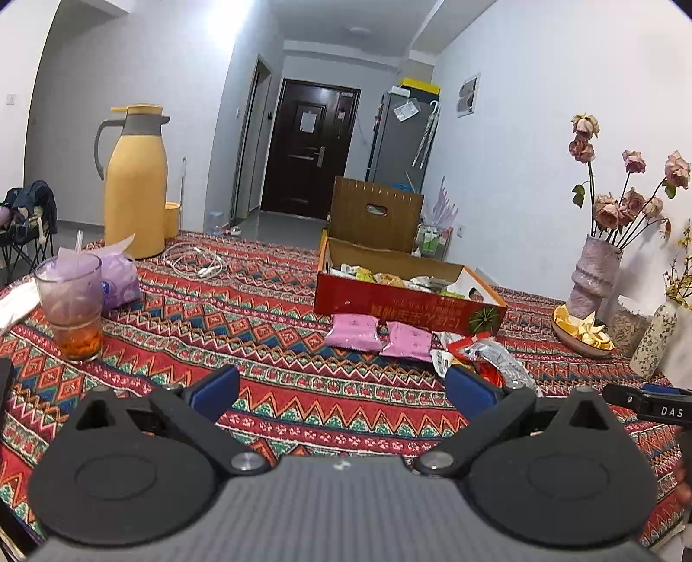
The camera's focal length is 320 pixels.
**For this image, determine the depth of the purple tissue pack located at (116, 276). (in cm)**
36.9

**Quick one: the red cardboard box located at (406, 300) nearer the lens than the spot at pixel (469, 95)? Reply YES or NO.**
YES

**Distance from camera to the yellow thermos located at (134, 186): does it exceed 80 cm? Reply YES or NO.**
NO

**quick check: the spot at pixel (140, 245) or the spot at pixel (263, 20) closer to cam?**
spot at pixel (140, 245)

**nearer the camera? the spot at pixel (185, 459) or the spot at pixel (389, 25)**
spot at pixel (185, 459)

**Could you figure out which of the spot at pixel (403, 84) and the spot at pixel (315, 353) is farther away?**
spot at pixel (403, 84)

